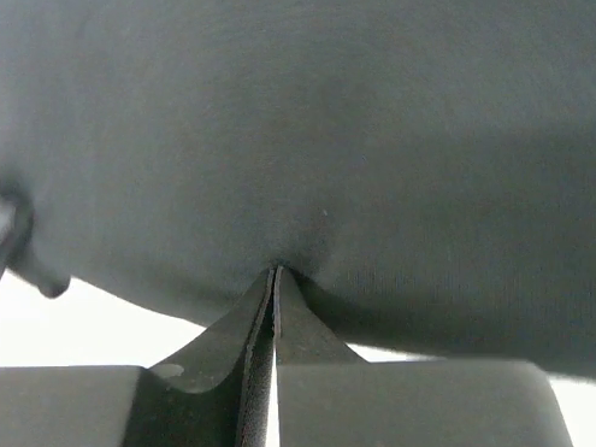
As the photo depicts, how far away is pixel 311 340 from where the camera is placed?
0.09m

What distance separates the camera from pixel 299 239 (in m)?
0.14

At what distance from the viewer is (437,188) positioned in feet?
0.39

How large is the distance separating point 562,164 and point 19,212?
25.4 centimetres

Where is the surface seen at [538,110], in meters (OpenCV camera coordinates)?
(0.053, -0.025, 0.104)

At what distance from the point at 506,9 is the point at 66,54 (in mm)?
177

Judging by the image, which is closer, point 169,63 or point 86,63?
point 169,63

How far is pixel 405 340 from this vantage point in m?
0.13

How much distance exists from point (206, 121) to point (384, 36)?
6.7cm

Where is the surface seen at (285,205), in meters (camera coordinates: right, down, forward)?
(-0.004, -0.006, 0.145)

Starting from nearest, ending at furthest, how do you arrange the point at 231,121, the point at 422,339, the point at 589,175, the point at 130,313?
the point at 589,175, the point at 422,339, the point at 231,121, the point at 130,313

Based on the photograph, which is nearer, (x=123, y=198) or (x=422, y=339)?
(x=422, y=339)

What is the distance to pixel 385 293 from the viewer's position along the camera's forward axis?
0.13m

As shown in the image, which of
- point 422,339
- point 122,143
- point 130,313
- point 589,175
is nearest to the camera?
point 589,175

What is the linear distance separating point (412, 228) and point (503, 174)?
0.03 meters

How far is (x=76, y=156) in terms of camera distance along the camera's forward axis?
0.695 feet

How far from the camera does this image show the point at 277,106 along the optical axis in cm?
14.2

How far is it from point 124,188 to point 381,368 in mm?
179

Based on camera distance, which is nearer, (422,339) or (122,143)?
(422,339)

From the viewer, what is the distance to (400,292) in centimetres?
12.9

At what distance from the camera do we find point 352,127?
13.0 cm

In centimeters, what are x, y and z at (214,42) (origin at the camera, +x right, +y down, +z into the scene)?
(-2.7, -5.8, 15.1)

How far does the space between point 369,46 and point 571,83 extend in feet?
0.16
